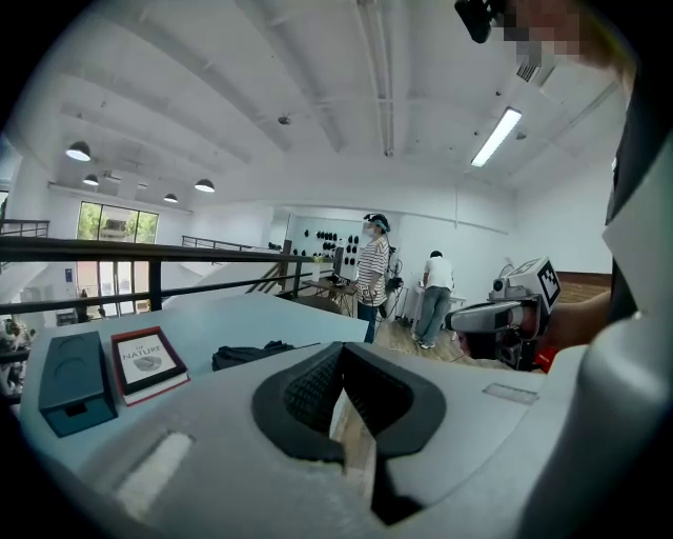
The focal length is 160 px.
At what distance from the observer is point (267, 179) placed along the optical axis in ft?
13.189

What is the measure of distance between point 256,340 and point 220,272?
7.546 feet

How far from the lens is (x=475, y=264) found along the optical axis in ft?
8.729

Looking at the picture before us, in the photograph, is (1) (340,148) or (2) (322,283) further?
(1) (340,148)

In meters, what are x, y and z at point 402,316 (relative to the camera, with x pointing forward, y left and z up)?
(3.022, -1.257, -1.044)

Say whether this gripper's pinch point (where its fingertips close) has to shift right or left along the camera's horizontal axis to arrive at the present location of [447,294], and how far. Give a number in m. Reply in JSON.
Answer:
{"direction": "right", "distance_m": 1.435}

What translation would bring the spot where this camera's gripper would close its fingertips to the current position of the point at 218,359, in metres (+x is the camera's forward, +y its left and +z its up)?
(0.184, 0.302, -0.175)

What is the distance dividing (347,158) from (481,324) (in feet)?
13.738

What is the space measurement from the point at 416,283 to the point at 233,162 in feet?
20.119

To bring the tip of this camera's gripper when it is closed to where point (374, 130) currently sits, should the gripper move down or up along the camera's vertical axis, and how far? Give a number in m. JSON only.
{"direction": "up", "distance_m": 2.693}

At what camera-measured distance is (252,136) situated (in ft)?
9.828

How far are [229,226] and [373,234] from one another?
5.140 m

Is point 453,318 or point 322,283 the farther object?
point 322,283

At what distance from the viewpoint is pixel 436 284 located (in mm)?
1920

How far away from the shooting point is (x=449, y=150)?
237.9cm

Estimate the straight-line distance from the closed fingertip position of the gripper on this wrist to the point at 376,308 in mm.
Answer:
1617

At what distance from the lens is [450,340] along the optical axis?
2.299m

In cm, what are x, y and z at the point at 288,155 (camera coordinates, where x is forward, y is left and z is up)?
(383.6, 145.1, 308.9)

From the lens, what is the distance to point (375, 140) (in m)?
2.827

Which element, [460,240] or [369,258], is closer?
[369,258]

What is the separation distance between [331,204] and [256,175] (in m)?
2.799

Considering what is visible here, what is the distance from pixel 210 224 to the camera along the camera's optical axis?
4964 millimetres

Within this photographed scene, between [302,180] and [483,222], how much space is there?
4.300 metres

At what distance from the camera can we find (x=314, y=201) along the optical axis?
362.5 centimetres

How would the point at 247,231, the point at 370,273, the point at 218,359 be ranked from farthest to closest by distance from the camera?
the point at 247,231, the point at 370,273, the point at 218,359

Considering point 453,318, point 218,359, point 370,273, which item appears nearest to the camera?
point 453,318

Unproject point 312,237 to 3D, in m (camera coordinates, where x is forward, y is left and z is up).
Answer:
(5.522, 0.970, 0.980)
